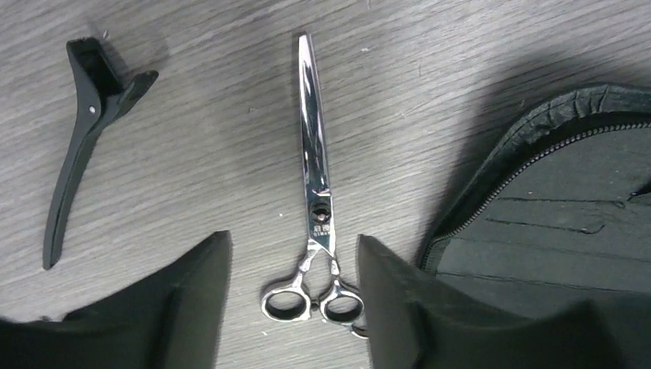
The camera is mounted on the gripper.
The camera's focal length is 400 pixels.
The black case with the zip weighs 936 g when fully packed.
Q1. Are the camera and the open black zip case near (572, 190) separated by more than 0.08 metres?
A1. yep

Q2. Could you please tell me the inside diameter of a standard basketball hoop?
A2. 18 inches (about 46 cm)

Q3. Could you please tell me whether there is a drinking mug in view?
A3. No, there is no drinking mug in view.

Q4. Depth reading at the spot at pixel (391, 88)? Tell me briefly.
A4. Depth: 0.149 metres.

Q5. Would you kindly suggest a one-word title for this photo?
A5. Hairdressing

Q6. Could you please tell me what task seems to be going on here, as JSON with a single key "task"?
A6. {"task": "picking up or putting down a pair of scissors"}

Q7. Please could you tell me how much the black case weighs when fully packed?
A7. The black case weighs 936 g when fully packed.

